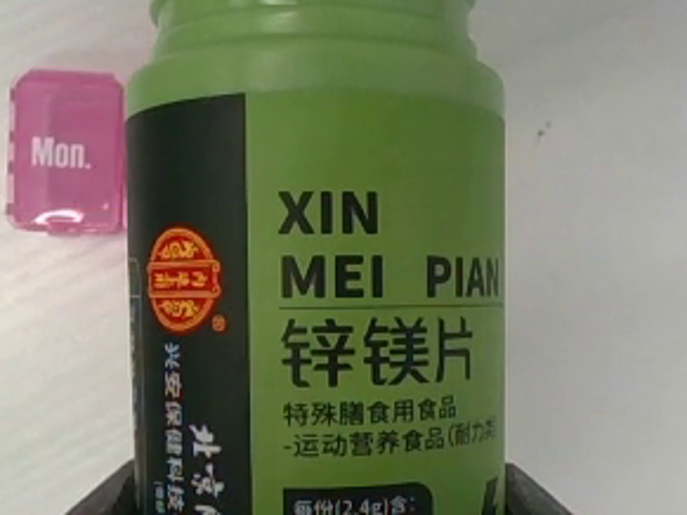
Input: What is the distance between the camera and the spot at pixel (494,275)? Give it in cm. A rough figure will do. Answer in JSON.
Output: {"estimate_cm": 12}
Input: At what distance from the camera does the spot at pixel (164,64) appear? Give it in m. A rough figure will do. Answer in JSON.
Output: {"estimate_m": 0.11}
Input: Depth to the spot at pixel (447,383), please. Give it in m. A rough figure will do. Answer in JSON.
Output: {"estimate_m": 0.11}
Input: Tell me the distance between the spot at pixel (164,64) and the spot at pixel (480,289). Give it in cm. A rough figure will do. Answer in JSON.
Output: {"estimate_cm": 5}
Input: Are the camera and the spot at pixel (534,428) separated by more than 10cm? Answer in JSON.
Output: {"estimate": true}
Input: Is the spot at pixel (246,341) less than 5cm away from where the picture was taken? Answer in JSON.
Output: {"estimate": false}
